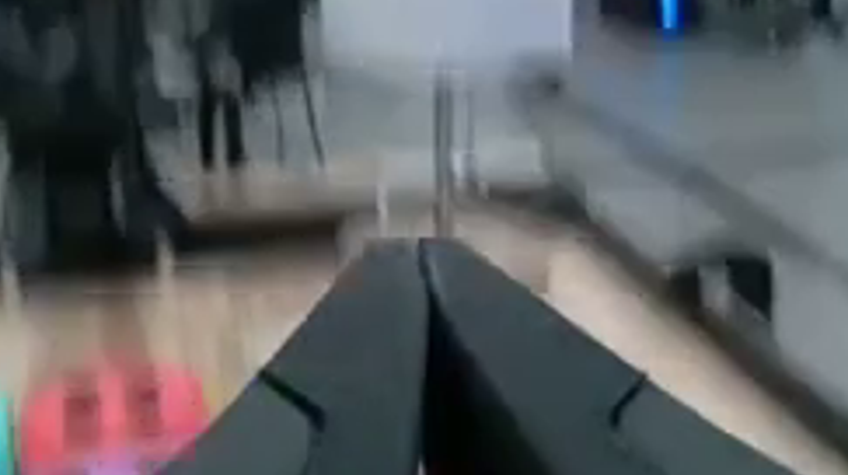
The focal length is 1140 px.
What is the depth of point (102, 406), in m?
0.474
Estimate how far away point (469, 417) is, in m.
0.080
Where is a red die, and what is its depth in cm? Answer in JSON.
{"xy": [109, 413], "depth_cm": 46.8}
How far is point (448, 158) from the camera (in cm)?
74.6
